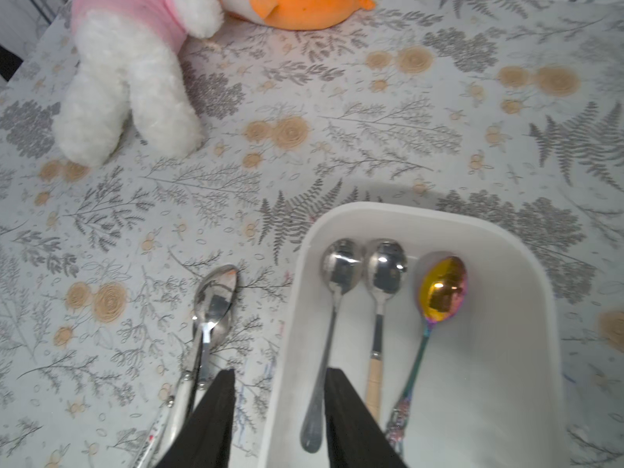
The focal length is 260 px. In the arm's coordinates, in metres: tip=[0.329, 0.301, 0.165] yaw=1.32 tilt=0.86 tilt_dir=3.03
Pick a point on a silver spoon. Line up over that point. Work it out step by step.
Silver spoon: pixel (385, 268)
Where the gripper would land: (305, 364)
Gap right in the image ≈ 0.071 m
Gap up in the image ≈ 0.070 m
Image right, in the arm's axes = (cos(yaw), sin(yaw)) = (cos(1.32), sin(1.32)) = (0.248, 0.969)
Image up, in the arm's axes = (-sin(yaw), cos(yaw)) = (-0.969, 0.248)
Move = gap right × image right + gap up × image up = 0.071 × (0.248, 0.969) + 0.070 × (-0.969, 0.248) = (-0.050, 0.086) m
Target = tip + move = (0.329, 0.301) + (-0.050, 0.086) = (0.279, 0.387) m
Length of the move = √((-0.050)² + 0.086²) = 0.099 m
Lined up to begin with (within 0.02 m)? 0.099 ≥ 0.02, so no
